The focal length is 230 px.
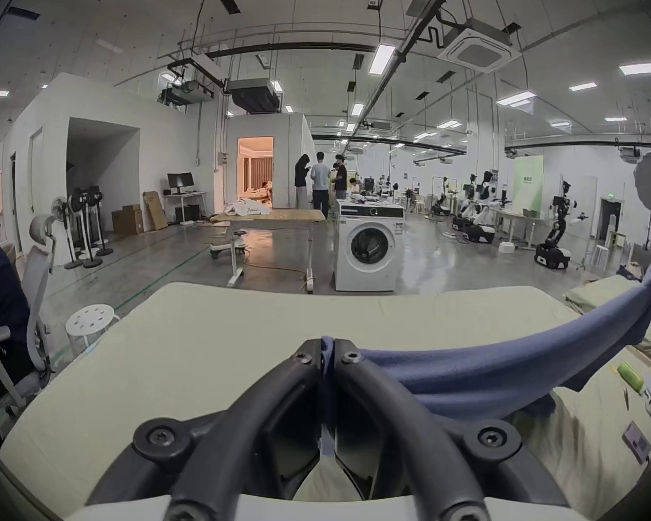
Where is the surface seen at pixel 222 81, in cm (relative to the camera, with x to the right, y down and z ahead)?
(-288.4, -484.4, 469.5)

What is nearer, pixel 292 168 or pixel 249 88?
pixel 249 88

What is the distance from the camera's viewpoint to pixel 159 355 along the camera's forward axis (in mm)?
534

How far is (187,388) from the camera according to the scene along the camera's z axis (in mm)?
455

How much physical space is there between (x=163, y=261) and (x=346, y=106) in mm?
8032

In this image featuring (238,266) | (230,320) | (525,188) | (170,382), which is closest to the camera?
(170,382)

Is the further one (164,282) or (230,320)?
(164,282)

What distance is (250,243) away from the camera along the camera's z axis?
3.81 metres

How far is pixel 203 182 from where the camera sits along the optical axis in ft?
18.87

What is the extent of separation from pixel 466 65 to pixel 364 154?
497.2cm

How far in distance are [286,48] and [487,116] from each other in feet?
19.87

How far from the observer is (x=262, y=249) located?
3523 mm

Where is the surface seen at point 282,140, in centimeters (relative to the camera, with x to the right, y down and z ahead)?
(-127.0, -347.0, 613.3)

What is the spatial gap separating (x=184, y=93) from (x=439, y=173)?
26.940 feet

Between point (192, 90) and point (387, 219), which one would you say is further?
point (192, 90)

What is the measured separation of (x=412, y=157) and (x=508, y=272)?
5783 mm

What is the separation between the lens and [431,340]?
687 millimetres

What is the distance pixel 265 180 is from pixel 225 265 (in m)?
4.93

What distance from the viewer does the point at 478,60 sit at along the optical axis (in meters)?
2.17

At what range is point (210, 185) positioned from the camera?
5795mm

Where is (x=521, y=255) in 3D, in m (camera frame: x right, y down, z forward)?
(3.757, -0.002, 3.460)

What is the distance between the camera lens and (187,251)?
10.567ft

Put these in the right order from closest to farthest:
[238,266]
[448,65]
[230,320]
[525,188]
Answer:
[230,320]
[238,266]
[525,188]
[448,65]
